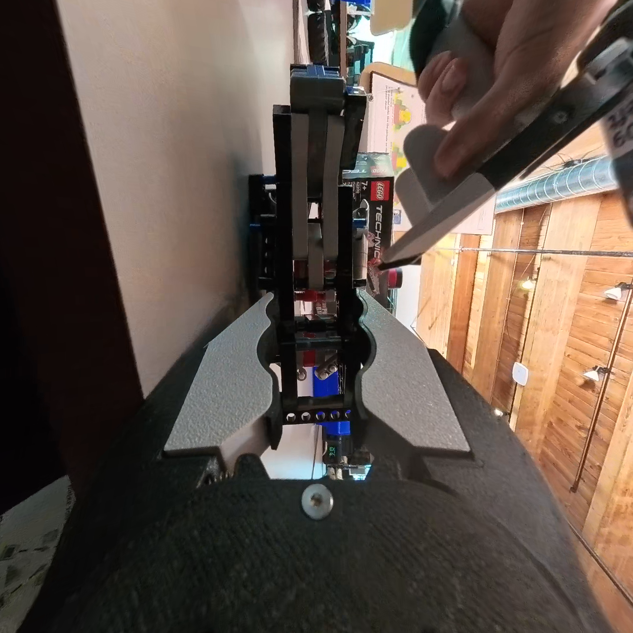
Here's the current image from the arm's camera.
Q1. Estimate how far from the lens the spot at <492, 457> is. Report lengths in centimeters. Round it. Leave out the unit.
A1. 6

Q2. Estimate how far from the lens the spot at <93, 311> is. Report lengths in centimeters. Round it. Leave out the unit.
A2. 6

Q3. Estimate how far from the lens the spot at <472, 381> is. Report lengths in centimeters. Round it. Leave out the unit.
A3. 491

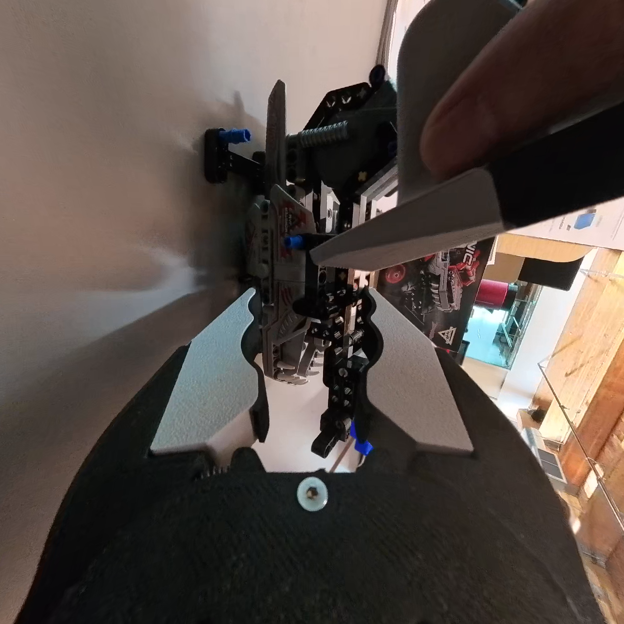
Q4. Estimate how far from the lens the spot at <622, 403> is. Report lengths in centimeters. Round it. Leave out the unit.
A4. 411

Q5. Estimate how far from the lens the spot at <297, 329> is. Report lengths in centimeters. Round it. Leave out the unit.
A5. 14

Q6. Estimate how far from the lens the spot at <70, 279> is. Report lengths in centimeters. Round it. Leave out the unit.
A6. 10

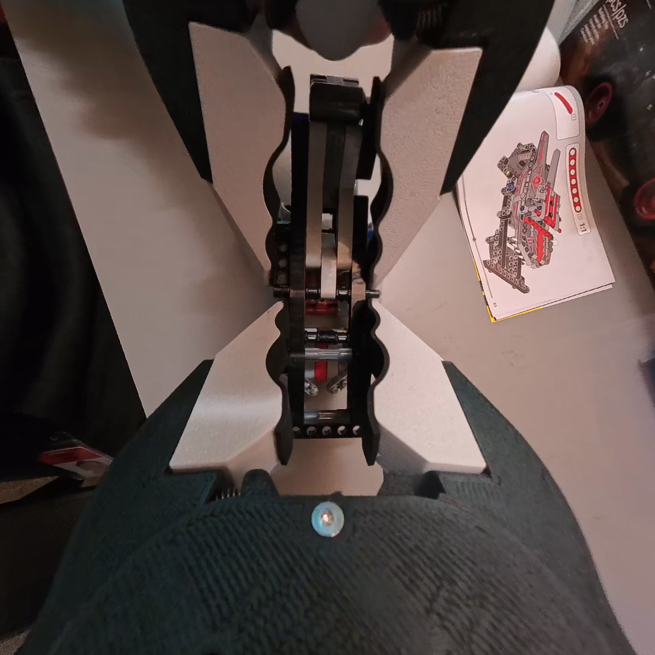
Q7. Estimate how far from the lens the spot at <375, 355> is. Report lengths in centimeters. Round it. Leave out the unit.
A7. 10

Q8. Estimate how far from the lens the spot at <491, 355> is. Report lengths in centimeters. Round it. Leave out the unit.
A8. 23

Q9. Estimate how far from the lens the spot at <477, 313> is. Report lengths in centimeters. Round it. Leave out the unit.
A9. 23

